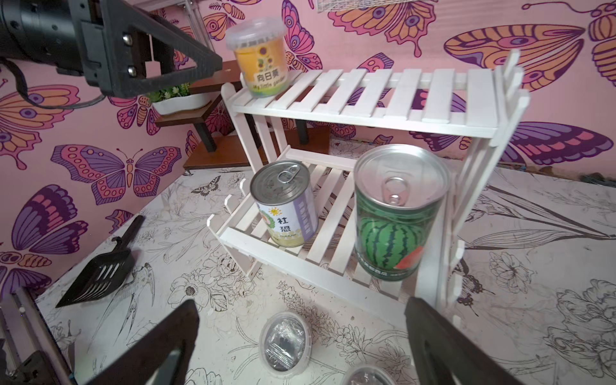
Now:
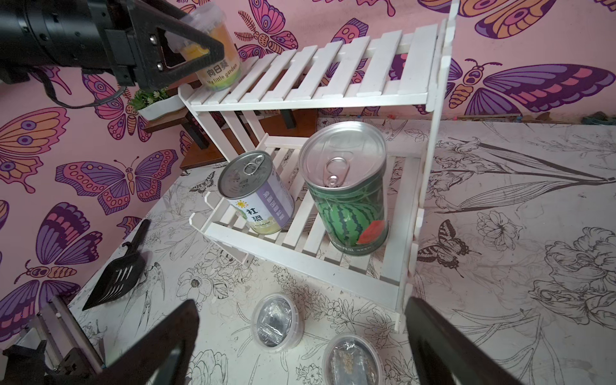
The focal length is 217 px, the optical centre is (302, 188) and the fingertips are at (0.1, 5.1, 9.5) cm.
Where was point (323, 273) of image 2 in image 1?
[353, 295]
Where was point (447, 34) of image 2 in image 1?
[515, 78]
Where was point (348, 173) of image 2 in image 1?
[410, 194]
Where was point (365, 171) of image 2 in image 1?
[428, 195]
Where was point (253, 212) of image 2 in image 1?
[284, 221]
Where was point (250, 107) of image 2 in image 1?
[299, 116]
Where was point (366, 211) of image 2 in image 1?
[417, 236]
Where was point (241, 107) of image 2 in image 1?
[290, 114]
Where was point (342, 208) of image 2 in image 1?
[397, 229]
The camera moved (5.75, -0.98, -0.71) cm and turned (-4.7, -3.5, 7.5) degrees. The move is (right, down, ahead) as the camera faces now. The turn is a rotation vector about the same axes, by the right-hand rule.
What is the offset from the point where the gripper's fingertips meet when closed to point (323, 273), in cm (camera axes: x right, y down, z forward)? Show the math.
Same point in image 1: (353, 295)
Lens distortion: small
Corrected for the turn = (353, 295) rotated by (4.7, 3.5, -7.5) degrees = (377, 267)
Disparity in x = 377 - 323 = 54 px
Pixels from centre = 377 - 302 = 75 px
Depth = (focal length × move right - pixels from centre × move ahead) / disparity = (217 × 5.75 - 75 × (-0.71)) / 54 = (1247.75 - (-53.25)) / 54 = 1301 / 54 = 24.1 cm
Right of the camera ≈ 2.3 cm
Down from the camera ≈ 8.8 cm
From the fingertips = (right, down, depth) - fingertips = (2.3, 8.8, 24.1) - (0.1, 5.1, 9.5) = (2.2, 3.7, 14.6) cm
Between the fingers? no
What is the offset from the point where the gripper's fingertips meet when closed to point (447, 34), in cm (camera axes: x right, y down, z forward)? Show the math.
Same point in image 1: (515, 78)
Lens distortion: small
Corrected for the turn = (515, 78) rotated by (4.7, 3.5, -7.5) degrees = (536, 15)
Disparity in x = 536 - 447 = 89 px
Pixels from centre = 536 - 302 = 234 px
Depth = (focal length × move right - pixels from centre × move ahead) / disparity = (217 × 5.75 - 234 × (-0.71)) / 89 = (1247.75 - (-166.14)) / 89 = 1413.89 / 89 = 15.9 cm
Right of the camera ≈ 10.6 cm
Down from the camera ≈ -10.5 cm
From the fingertips = (right, down, depth) - fingertips = (10.6, -10.5, 15.9) - (0.1, 5.1, 9.5) = (10.5, -15.6, 6.4) cm
Between the fingers? no
